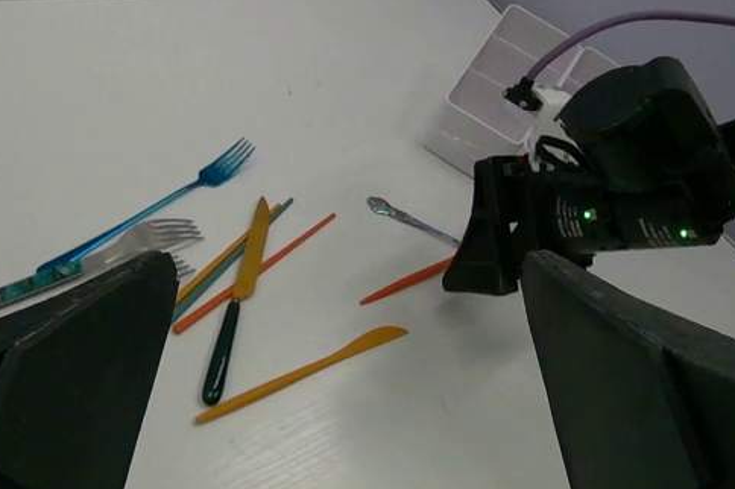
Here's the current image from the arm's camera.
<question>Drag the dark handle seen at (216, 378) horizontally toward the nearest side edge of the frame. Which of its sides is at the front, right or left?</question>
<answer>Left.</answer>
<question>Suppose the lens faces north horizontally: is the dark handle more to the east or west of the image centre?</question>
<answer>West.</answer>
